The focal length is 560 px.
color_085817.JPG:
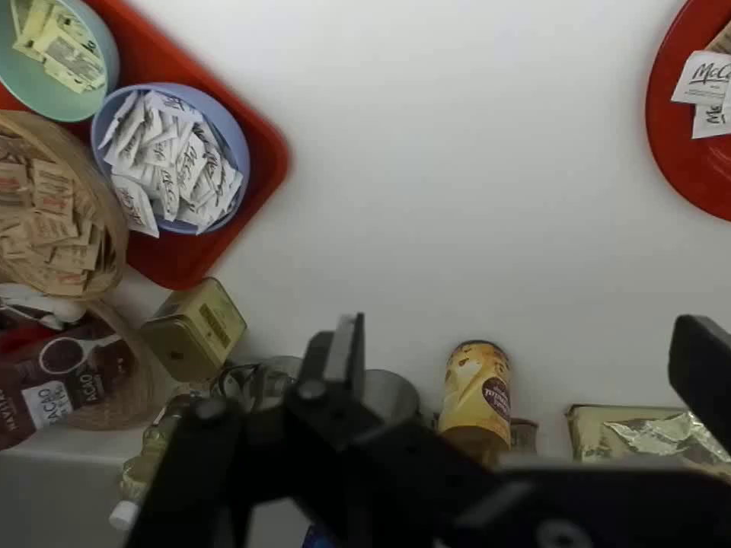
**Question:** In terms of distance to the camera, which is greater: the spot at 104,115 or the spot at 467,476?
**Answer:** It's the spot at 104,115.

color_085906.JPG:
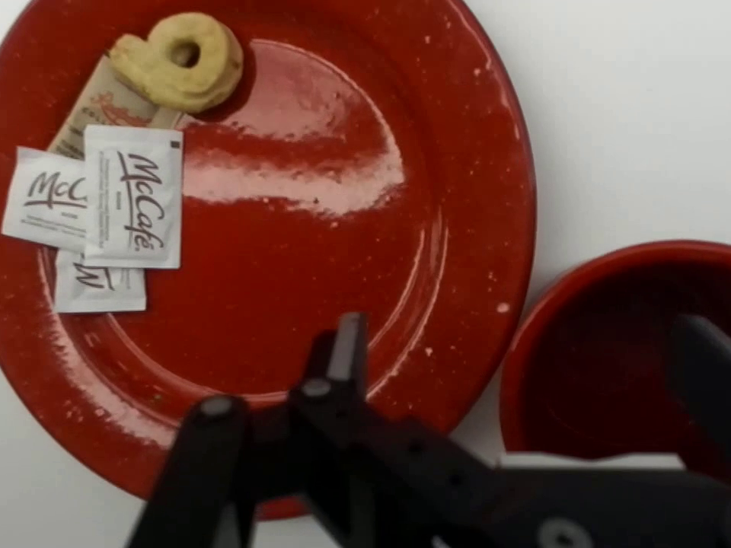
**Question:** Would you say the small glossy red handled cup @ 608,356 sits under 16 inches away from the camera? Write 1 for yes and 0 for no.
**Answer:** 1

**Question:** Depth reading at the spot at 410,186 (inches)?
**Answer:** It's roughly 9.3 inches from the lens.

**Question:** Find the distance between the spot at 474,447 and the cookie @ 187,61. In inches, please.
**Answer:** Around 8.3 inches.

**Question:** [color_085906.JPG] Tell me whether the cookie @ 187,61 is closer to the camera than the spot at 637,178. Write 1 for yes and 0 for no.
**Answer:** 0

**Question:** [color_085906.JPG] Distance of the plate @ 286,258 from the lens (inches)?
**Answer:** It's roughly 10.0 inches from the lens.

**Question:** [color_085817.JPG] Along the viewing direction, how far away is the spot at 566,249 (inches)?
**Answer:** Roughly 22.6 inches.

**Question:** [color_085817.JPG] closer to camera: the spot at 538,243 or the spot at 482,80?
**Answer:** It's the spot at 482,80.

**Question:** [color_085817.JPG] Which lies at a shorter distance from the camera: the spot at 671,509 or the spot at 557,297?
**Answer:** The closer one is the spot at 671,509.

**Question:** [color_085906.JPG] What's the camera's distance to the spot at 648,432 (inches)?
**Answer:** Roughly 8.4 inches.

